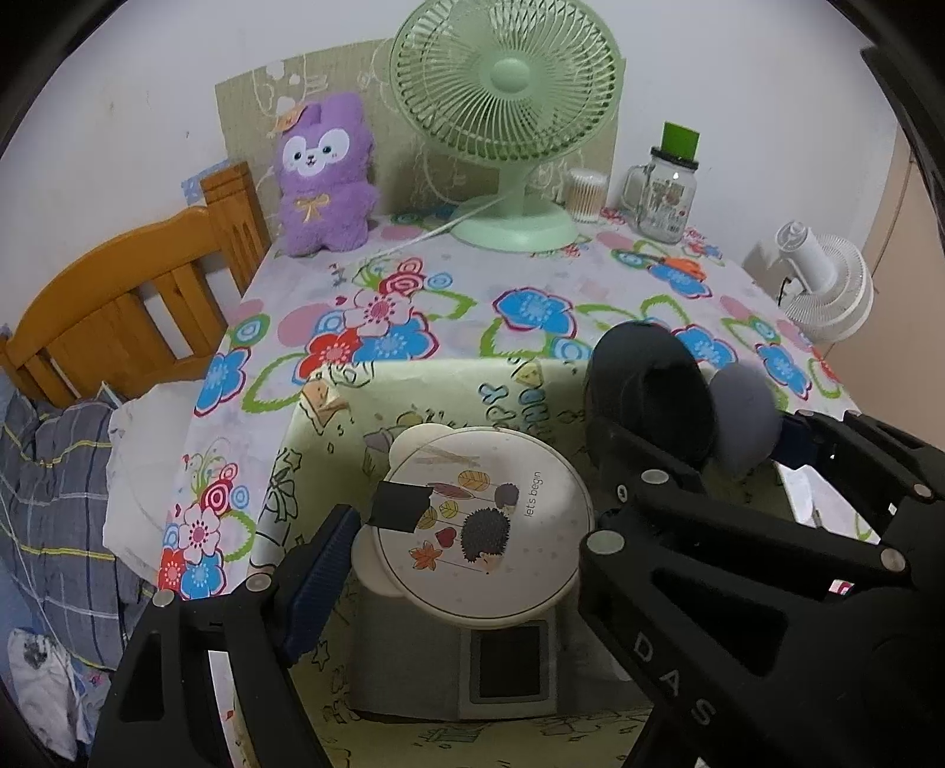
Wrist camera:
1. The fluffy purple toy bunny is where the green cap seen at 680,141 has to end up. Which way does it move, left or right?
left
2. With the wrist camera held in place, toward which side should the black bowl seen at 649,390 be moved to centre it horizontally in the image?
left
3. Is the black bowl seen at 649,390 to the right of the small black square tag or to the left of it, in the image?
right
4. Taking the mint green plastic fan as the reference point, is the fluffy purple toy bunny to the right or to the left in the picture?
left
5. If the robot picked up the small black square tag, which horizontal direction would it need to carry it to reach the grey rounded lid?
right
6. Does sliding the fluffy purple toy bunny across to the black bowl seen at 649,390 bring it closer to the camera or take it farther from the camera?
closer
